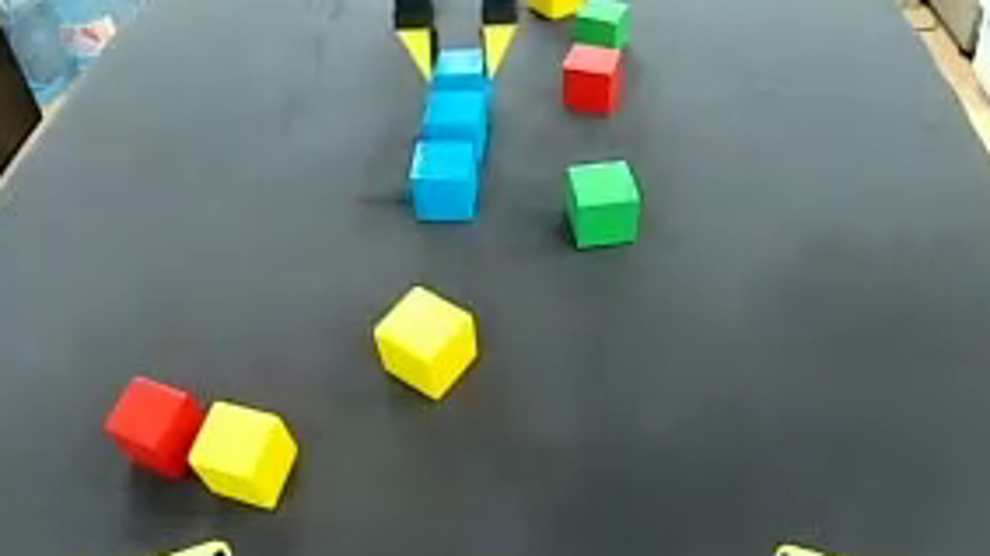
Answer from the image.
> Give me the width of the yellow cube at [432, 344], please. Report lengths in mm.
39 millimeters, roughly.
